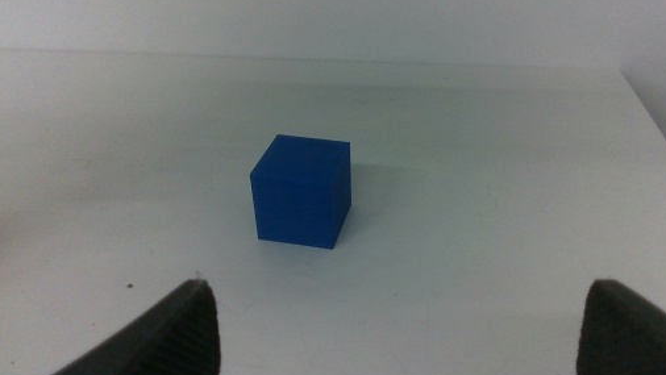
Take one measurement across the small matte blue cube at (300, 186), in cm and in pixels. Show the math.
Physical span: about 6.8 cm
Edge pixels: (294, 243), (306, 138)
Span in pixels = sqrt((306 - 294)^2 + (243 - 138)^2) = 106 px
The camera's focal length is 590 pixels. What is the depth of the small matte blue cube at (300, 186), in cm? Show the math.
Depth = focal length * physical span / span in pixels = 590 * 6.8 / 106 = 37.8 cm
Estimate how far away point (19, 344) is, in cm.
32.1
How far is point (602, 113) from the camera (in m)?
0.553
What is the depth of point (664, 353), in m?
0.088
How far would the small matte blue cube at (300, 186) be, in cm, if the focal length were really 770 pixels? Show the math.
Depth = focal length * physical span / span in pixels = 770 * 6.8 / 106 = 49.4 cm
